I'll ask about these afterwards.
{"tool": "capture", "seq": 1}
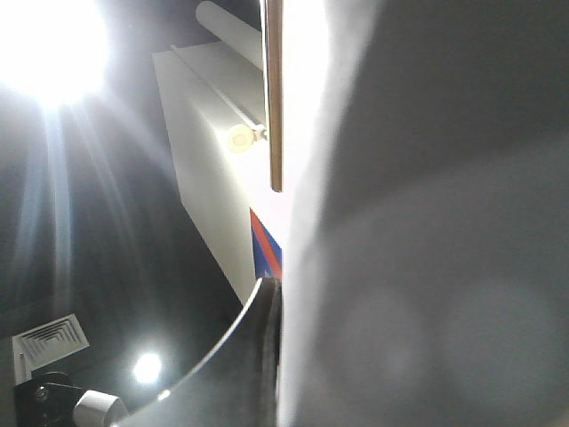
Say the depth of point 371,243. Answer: I'd say 0.069 meters.
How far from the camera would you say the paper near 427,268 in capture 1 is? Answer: That's 0.063 meters.
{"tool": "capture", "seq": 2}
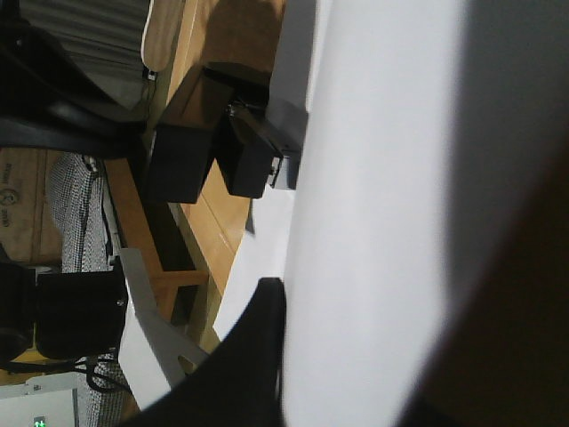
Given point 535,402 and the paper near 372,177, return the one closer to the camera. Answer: The paper near 372,177, I think.
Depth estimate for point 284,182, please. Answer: Estimated at 0.178 meters.
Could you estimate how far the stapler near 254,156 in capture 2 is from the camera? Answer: 0.169 meters.
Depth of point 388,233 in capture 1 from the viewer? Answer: 0.067 meters.
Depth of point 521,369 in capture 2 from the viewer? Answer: Depth: 0.100 meters.
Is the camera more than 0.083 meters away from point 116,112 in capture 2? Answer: yes
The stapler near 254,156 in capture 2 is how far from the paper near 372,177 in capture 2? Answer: approx 0.109 meters
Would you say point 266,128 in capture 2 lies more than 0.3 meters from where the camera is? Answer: no
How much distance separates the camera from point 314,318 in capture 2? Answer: Depth: 0.077 meters.
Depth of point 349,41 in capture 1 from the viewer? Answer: Roughly 0.074 meters from the viewpoint.
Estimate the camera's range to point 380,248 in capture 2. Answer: The depth is 0.061 meters.
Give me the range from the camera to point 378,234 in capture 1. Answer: Maybe 0.068 meters.
